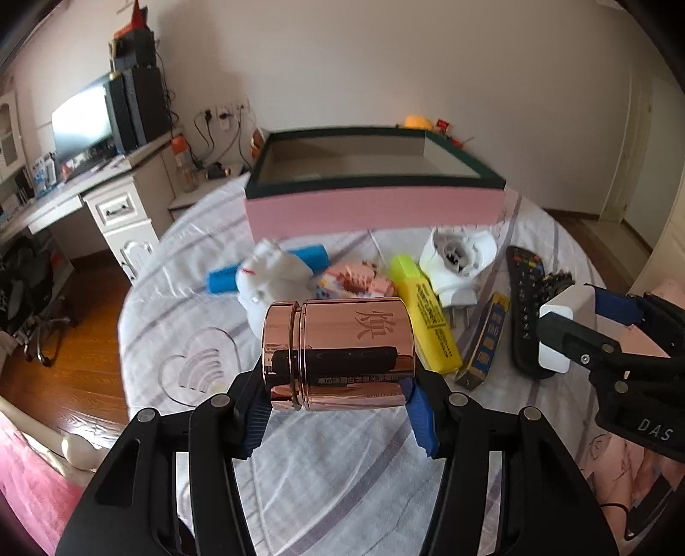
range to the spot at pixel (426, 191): 23.9 cm
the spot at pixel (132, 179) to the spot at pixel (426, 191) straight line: 95.8 cm
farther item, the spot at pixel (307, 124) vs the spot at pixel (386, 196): The spot at pixel (307, 124)
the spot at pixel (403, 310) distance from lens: 9.4 cm
